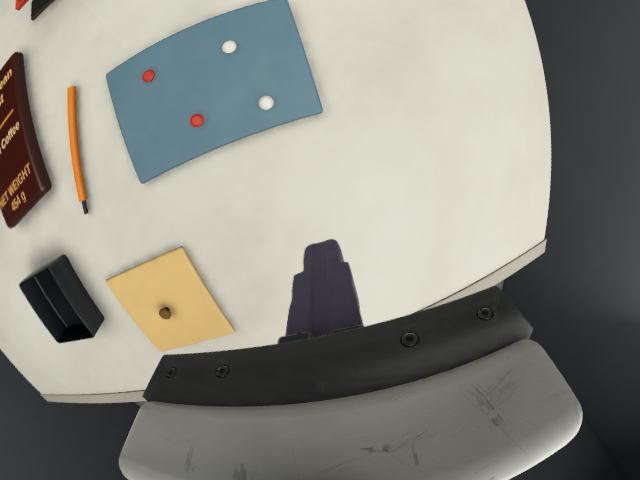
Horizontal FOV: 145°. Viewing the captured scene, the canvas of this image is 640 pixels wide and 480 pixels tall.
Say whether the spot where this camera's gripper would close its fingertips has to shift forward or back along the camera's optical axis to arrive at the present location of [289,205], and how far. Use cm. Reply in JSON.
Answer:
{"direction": "forward", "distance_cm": 16.1}

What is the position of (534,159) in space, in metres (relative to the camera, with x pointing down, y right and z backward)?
(-0.160, 0.427, -0.359)

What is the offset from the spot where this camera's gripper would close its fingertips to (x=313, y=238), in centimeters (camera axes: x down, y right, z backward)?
(-1.2, -1.2, -18.6)

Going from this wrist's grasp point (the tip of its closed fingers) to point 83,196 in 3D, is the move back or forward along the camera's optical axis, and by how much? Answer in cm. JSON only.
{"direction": "forward", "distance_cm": 8.2}

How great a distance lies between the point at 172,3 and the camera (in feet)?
0.566

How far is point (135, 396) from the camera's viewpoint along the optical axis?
414 millimetres

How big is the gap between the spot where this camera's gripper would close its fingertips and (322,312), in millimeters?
62

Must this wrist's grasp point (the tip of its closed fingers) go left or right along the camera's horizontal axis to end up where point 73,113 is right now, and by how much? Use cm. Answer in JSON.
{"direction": "left", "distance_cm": 32.3}

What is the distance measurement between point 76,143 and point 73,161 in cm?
2.4

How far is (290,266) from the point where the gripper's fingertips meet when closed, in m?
0.204

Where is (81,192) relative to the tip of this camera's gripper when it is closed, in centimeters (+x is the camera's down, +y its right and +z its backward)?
(-7.4, -32.4, -7.8)

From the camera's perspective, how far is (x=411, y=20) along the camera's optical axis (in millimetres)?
234

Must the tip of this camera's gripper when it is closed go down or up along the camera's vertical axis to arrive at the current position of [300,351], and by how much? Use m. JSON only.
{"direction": "down", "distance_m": 0.019}

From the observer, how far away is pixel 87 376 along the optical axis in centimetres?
37.3

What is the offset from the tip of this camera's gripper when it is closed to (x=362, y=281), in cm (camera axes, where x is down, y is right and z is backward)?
(5.5, 6.3, -23.2)

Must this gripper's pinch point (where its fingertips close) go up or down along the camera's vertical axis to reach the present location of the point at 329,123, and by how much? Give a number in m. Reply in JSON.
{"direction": "up", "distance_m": 0.148}

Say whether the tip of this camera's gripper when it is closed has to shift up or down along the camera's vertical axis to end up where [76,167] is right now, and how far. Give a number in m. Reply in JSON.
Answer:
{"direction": "up", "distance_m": 0.105}

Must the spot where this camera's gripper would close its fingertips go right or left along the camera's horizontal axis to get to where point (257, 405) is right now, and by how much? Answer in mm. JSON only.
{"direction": "left", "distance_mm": 18}

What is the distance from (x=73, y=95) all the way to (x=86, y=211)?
0.163 meters
